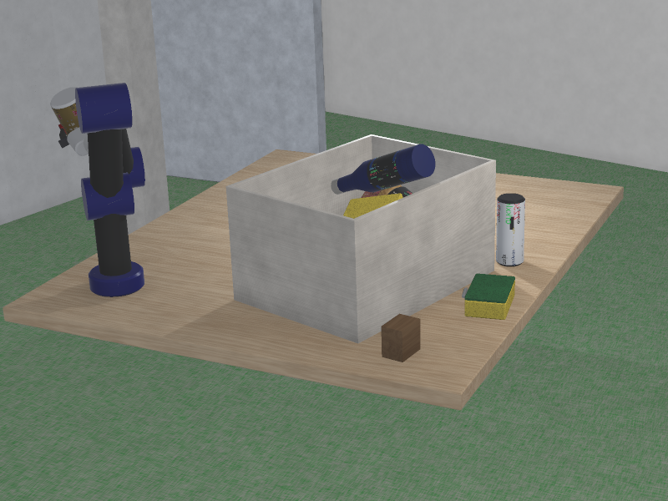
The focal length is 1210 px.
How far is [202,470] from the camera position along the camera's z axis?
310.0 cm

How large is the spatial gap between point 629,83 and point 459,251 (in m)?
3.263

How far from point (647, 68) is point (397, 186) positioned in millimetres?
3205

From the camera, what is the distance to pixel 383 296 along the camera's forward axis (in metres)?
2.056

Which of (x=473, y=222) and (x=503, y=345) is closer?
(x=503, y=345)

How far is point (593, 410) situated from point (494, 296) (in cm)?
134.3

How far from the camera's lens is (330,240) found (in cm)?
200.2

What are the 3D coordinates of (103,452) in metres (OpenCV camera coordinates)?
(-0.612, 0.534, 3.203)

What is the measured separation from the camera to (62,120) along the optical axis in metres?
2.542

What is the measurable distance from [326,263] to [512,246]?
44.8cm

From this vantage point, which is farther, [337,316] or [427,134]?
[427,134]

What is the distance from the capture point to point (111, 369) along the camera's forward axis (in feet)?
11.983

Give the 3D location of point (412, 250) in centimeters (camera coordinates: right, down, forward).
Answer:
(13.7, 0.1, 209.1)

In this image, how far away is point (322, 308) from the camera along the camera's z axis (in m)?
2.064

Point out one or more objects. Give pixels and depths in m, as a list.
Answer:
- can (510, 230): 2.289 m
- sponge (489, 296): 2.099 m

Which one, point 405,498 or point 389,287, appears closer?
point 389,287

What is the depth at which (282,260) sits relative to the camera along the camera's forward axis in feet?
6.880

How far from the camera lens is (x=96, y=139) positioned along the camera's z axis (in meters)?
2.098
